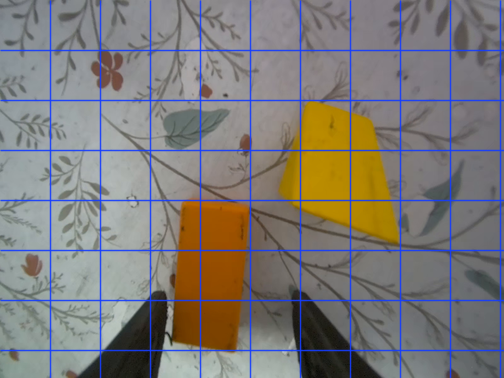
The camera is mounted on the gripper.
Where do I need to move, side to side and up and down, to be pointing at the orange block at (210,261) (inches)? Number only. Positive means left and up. +0.3, +0.8
